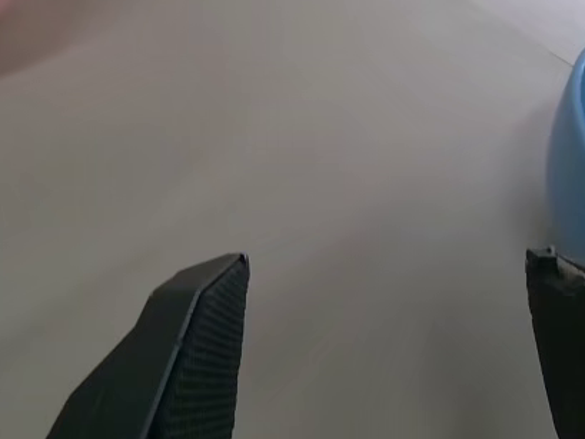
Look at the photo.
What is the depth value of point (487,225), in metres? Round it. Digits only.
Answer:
0.19
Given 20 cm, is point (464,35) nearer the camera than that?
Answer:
No
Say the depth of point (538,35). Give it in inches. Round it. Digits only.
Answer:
11
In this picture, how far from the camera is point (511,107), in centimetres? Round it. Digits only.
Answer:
23
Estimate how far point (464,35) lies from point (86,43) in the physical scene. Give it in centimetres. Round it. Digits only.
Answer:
17
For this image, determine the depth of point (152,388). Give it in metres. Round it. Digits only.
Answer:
0.06
